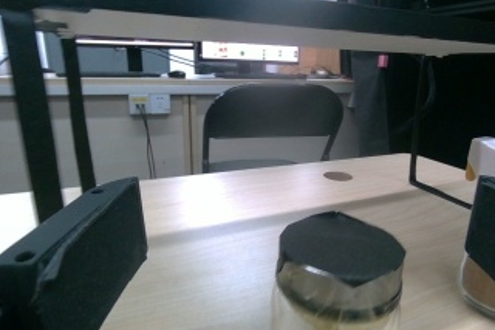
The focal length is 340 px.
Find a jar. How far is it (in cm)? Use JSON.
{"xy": [336, 293], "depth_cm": 12.6}
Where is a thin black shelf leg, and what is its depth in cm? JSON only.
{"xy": [30, 89], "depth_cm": 14.6}
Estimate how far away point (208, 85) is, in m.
1.533
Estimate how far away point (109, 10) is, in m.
0.148
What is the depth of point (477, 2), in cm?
117.9
